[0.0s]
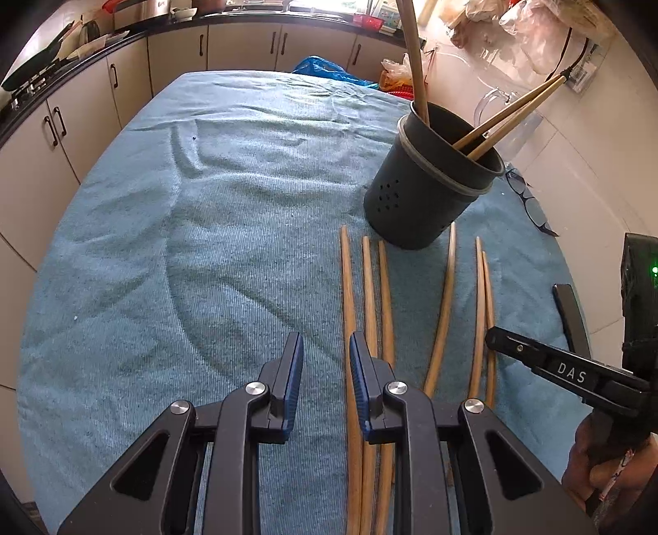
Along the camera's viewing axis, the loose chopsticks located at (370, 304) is 0.17 m out.
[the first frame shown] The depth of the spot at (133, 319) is 0.12 m.
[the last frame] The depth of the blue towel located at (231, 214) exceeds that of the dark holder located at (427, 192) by 0.03 m.
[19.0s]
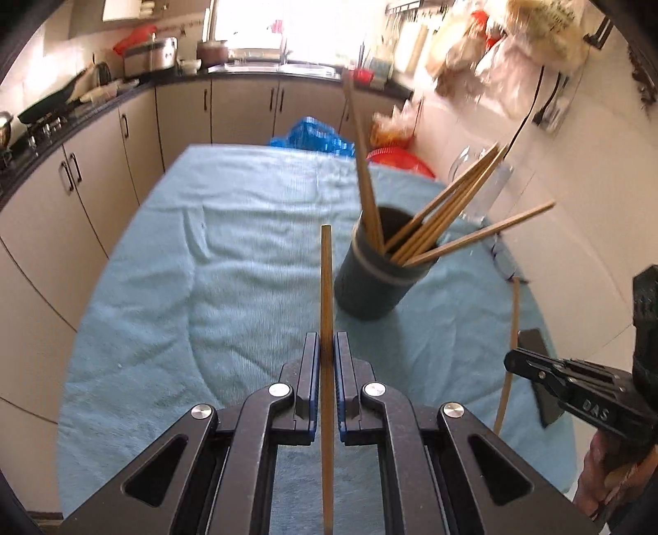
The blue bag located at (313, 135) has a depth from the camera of 0.77 m.
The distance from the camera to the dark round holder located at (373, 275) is 0.21 m.
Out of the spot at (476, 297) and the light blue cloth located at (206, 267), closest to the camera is the light blue cloth located at (206, 267).
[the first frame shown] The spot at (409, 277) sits 0.19 m from the camera.
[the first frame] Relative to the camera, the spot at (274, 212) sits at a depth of 0.19 m.
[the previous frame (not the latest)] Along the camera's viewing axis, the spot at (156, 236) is 0.15 m out.
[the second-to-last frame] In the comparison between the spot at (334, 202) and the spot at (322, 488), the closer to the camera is the spot at (322, 488).
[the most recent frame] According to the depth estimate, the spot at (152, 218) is 0.29 m from the camera.
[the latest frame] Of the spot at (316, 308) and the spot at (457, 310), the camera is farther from the spot at (457, 310).
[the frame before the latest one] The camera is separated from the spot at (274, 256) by 0.17 m.
